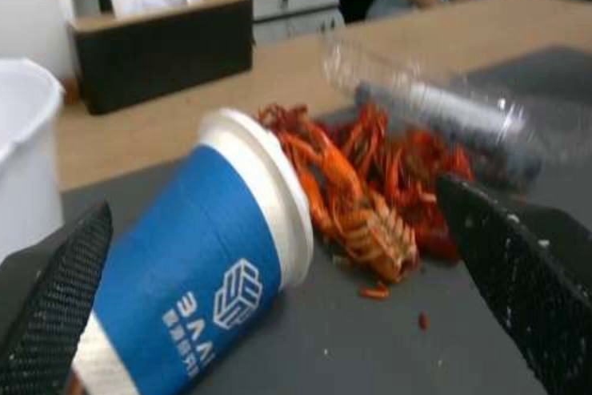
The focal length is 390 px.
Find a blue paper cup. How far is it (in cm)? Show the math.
Position in the image: (223, 240)
Edges: (122, 237), (247, 327)
Size in pixels = √((247 - 122)² + (327 - 237)²) = 154 px
Physical size ≈ 7.3 cm
Distance from the camera = focal length × physical size / size in pixels = 390 × 7.3 / 154 = 18.5 cm
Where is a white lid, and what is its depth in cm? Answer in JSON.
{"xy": [231, 132], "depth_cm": 20.4}
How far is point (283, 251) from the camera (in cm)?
19.8
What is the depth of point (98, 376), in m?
0.16
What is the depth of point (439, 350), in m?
0.21
